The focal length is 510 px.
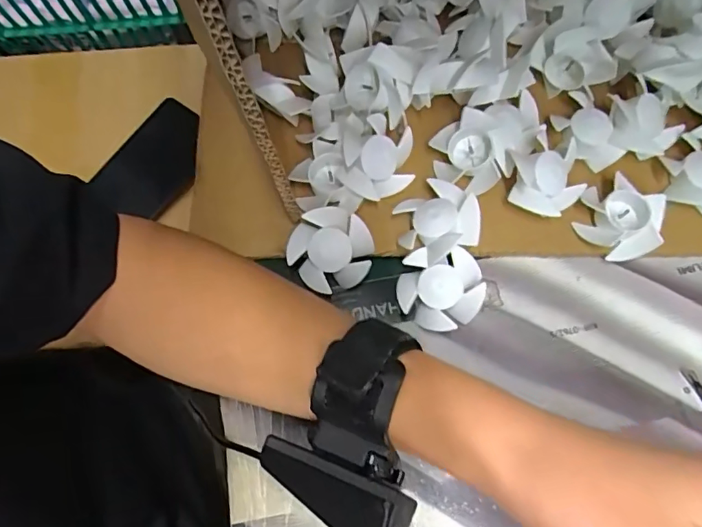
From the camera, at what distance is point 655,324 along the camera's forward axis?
283mm

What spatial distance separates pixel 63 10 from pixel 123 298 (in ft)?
1.79

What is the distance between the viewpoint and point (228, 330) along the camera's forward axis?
0.23 meters

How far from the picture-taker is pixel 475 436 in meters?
0.18

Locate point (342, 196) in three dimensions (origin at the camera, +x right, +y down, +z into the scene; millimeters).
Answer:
(-5, -38, 291)

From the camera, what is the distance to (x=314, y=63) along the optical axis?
291 mm

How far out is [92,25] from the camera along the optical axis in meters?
0.63

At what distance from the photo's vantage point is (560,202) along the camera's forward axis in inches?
11.12

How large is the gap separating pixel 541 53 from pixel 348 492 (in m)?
0.26

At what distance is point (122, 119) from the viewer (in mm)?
590

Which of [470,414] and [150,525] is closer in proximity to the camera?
[470,414]

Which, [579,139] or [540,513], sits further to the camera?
[579,139]

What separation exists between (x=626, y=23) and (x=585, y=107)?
0.159ft

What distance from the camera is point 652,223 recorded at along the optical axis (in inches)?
10.72

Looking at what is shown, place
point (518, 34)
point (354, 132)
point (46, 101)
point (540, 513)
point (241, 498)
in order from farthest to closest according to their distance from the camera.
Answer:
point (46, 101), point (518, 34), point (354, 132), point (241, 498), point (540, 513)

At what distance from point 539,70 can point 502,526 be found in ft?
0.84

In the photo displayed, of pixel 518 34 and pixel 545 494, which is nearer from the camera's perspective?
pixel 545 494

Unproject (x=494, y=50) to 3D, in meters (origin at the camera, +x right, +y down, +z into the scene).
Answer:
(0.079, -0.118, 0.281)

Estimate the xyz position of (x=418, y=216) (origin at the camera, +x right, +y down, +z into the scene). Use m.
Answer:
(0.037, -0.025, 0.275)

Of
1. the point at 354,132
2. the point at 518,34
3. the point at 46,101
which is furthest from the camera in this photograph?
the point at 46,101

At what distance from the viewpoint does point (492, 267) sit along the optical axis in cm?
29.2

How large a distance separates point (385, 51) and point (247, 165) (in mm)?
105

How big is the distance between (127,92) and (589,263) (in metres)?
0.51
